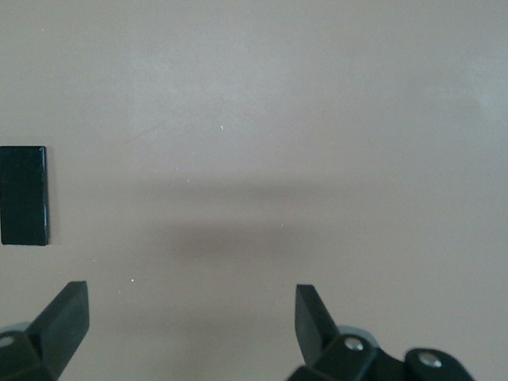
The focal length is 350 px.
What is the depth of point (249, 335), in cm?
58.0
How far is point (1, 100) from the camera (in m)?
0.540
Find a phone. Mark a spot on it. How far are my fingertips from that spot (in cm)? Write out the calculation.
Where the fingertips would meet: at (195, 292), depth ≈ 16.4 cm
Phone: at (21, 162), depth ≈ 54.5 cm
Ahead = object depth - fingertip depth = 54.5 - 16.4 = 38.1 cm
Right of the fingertips ≈ -29.7 cm
Down from the fingertips ≈ -6.1 cm
Straight-line distance = √(ahead² + right² + down²) = √(38.1² + (-29.7)² + (-6.1)²) = 48.7 cm
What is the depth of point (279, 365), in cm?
58.5
